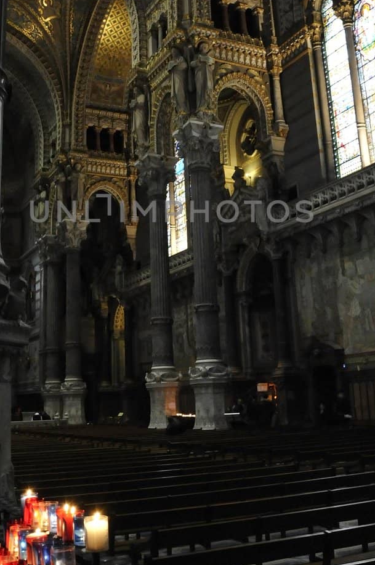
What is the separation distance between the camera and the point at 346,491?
476 cm

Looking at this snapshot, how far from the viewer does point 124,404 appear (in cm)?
2523

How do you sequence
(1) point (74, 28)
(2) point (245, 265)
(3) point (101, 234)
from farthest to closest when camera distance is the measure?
(3) point (101, 234)
(1) point (74, 28)
(2) point (245, 265)

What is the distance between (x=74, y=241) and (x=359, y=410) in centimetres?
1263

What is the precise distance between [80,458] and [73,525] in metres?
5.75

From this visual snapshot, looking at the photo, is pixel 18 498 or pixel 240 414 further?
pixel 240 414

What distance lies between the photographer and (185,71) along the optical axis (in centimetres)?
1647

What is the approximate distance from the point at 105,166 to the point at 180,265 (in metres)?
5.37

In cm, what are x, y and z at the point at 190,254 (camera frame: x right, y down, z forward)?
(9, -92, 2137)

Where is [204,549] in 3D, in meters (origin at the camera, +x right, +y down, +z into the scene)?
(0.11, 1.88, 5.03)

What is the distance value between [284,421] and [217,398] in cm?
257

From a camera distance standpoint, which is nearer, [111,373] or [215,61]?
[215,61]

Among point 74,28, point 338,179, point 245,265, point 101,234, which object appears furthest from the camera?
point 101,234

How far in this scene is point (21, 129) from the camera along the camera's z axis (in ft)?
97.0

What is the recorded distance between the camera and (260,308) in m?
19.3

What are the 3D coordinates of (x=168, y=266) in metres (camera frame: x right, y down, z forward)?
(-0.50, -0.43, 17.47)

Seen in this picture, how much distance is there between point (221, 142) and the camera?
21312 mm

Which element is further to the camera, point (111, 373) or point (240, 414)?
point (111, 373)

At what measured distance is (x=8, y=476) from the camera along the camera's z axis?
4620 millimetres

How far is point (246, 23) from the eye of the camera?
18115mm

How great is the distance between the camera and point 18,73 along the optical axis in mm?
25500

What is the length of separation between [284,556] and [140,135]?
16189mm

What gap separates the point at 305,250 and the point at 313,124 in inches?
131
